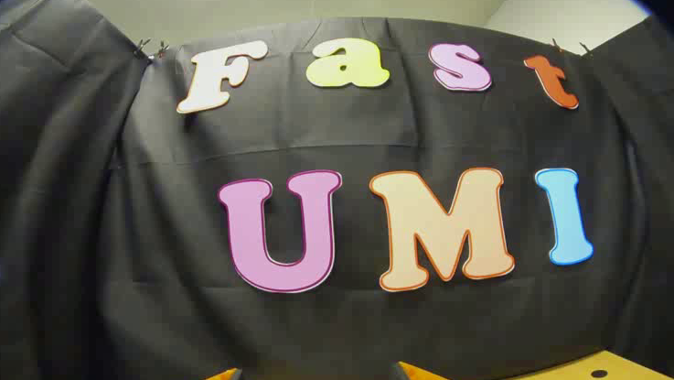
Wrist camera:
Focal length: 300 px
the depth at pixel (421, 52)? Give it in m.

about 0.772 m

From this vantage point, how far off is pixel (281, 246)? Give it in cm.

about 65.2 cm

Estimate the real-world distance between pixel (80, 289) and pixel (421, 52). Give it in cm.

about 119.0 cm

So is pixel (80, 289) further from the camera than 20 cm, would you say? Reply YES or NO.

YES

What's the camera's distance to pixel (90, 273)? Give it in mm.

about 551 mm

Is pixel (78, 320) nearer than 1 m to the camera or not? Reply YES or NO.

YES

